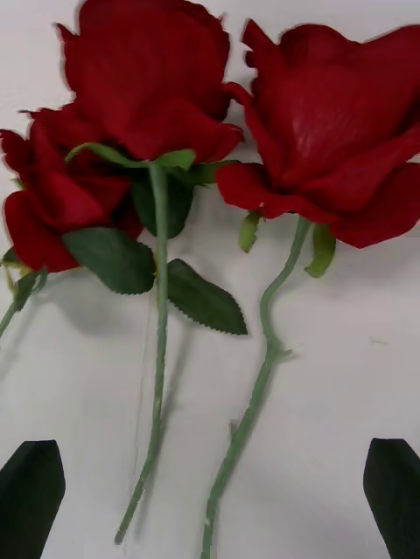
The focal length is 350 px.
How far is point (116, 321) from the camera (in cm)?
23.6
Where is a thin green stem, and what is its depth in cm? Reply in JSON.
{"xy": [275, 350], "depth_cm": 18.6}
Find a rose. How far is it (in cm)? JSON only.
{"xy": [325, 125], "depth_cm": 11.3}
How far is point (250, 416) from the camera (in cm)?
19.3
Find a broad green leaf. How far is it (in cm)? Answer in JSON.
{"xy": [199, 300], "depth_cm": 19.4}
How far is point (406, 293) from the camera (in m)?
0.158
